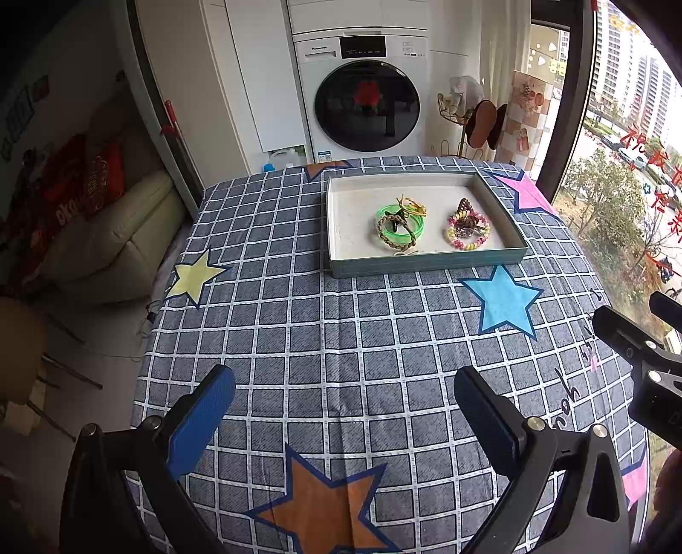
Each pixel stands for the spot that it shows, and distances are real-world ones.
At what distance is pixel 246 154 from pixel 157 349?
0.965 m

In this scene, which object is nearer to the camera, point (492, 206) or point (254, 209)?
point (492, 206)

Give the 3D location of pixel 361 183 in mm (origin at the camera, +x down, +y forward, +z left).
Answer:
(-203, 464, -33)

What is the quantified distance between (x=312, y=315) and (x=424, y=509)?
265 mm

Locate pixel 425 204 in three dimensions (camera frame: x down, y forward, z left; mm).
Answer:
(-154, 432, -144)

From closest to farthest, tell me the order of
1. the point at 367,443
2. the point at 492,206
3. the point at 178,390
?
the point at 367,443 → the point at 178,390 → the point at 492,206

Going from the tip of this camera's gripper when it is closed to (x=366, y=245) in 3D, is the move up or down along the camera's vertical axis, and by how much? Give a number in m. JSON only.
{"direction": "up", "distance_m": 0.103}

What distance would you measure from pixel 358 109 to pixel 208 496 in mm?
1395

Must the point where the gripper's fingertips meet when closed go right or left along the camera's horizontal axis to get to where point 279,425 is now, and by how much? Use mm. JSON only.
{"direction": "left", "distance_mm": 69}

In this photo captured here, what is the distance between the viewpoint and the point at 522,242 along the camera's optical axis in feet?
1.087

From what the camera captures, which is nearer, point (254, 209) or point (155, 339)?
point (155, 339)

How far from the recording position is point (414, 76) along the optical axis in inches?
35.18

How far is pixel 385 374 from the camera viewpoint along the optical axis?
0.278 meters

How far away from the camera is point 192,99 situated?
0.669 meters

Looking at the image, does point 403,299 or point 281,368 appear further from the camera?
point 403,299

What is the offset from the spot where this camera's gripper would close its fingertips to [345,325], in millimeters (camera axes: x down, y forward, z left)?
(7, 186, -2)

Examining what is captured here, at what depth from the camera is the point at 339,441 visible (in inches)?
9.43

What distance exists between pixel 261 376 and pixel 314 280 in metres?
0.148

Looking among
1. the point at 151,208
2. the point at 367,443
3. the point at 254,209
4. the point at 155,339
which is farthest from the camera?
the point at 151,208

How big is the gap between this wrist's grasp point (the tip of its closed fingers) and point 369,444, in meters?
0.162

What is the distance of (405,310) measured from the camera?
321 mm

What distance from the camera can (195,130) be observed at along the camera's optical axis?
0.784 m

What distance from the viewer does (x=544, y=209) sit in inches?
16.51

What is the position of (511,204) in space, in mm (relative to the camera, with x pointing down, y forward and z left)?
(-174, 428, -334)

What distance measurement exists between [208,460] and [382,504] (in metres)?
0.198

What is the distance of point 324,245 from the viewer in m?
0.399

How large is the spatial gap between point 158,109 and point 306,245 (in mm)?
987
